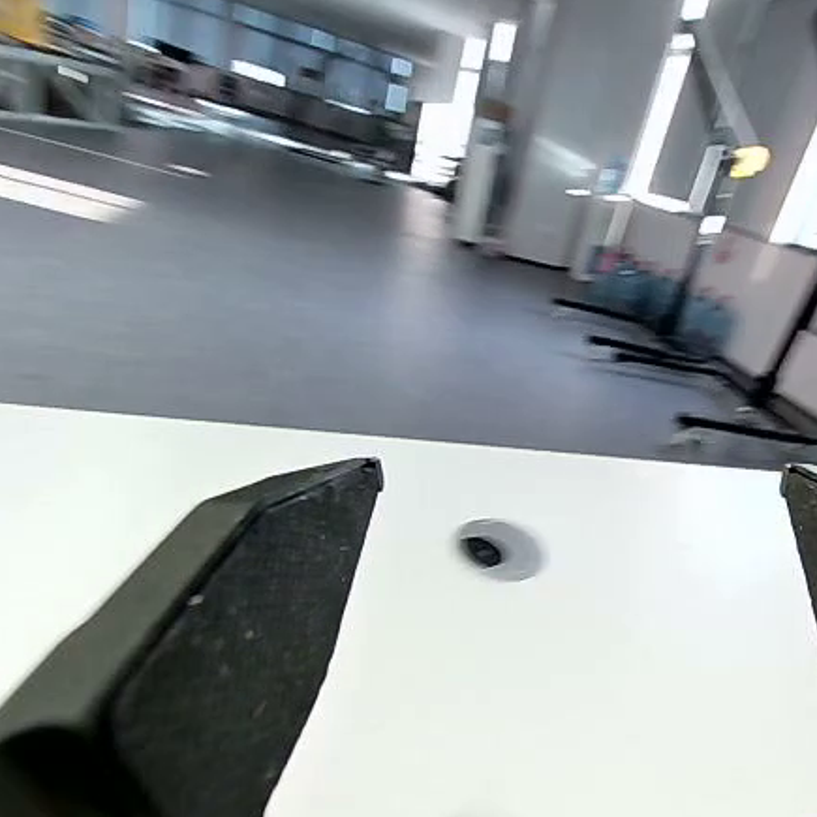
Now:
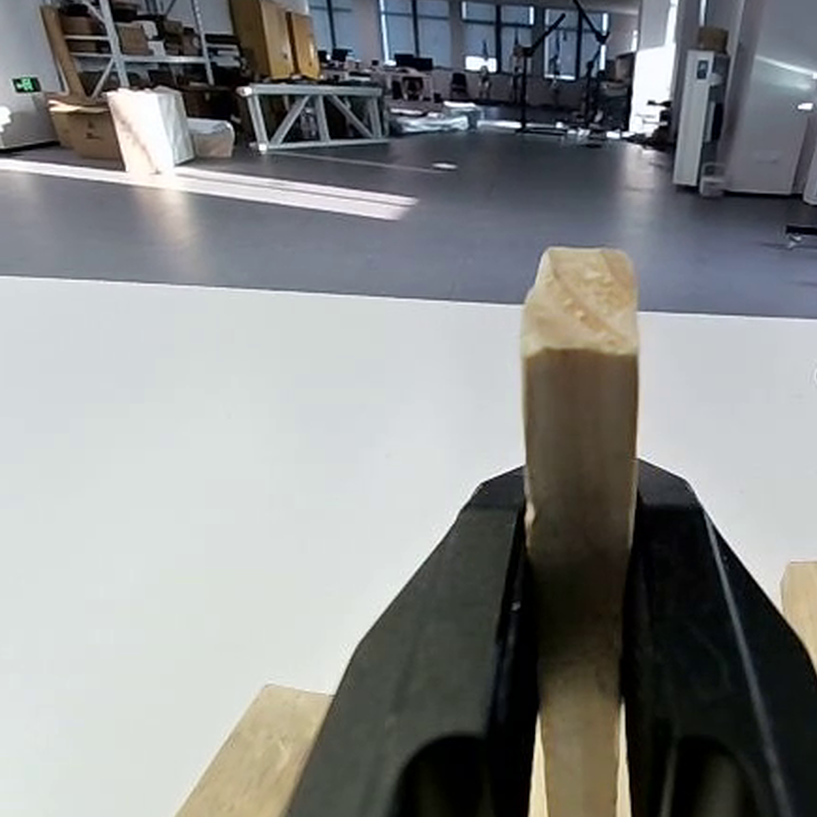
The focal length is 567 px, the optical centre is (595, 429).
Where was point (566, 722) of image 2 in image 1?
out of view
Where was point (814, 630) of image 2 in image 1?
out of view
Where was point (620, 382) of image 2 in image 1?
moved
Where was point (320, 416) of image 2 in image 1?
out of view
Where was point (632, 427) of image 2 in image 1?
moved
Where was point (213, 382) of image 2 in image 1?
out of view
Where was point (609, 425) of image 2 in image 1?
moved
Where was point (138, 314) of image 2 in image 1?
out of view
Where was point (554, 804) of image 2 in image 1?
out of view
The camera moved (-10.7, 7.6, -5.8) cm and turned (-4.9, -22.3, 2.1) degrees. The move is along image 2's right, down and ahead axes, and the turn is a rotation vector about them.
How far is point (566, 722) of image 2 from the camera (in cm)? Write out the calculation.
Match in image 1: out of view, so can't triangulate
Estimated depth ≈ 8.0 cm
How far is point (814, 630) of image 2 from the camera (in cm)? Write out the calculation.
Match in image 1: out of view, so can't triangulate
Estimated depth ≈ 19.6 cm
